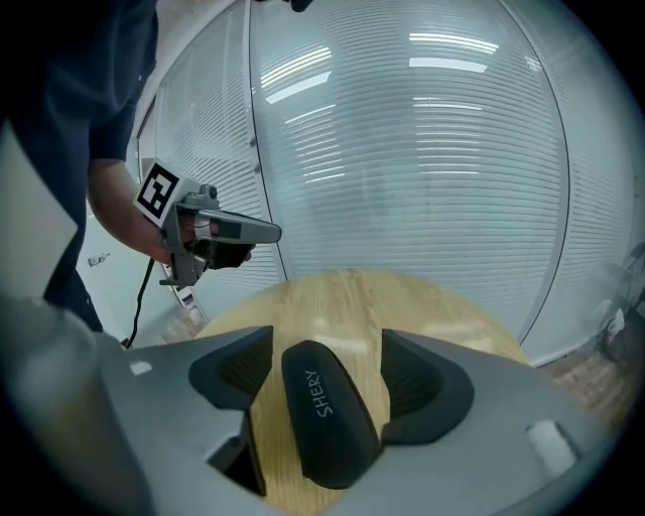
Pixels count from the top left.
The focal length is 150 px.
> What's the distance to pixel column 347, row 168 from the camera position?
about 389 mm
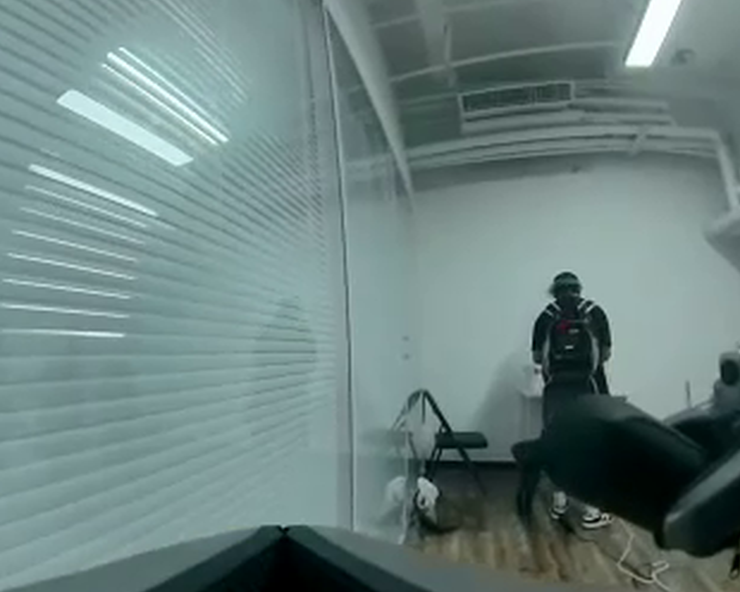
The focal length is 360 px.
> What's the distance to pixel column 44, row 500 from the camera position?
about 188 mm
